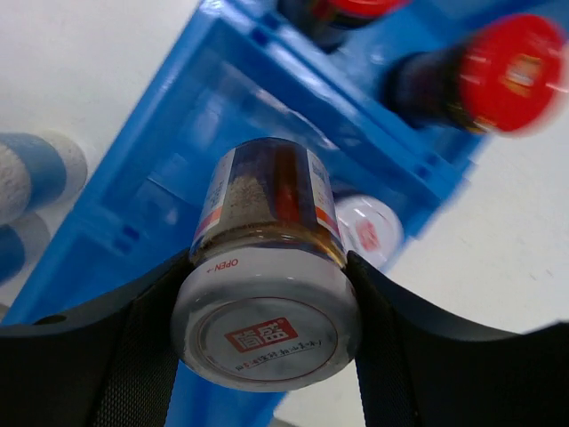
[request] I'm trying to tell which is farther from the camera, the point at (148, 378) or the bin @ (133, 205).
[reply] bin @ (133, 205)
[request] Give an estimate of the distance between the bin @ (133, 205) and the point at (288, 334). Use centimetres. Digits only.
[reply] 17.6
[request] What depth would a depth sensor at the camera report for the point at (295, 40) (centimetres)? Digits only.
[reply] 19.8
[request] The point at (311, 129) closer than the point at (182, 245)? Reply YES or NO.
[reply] NO
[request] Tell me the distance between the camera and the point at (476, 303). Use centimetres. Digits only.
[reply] 40.4
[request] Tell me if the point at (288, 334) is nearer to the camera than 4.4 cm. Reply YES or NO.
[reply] NO
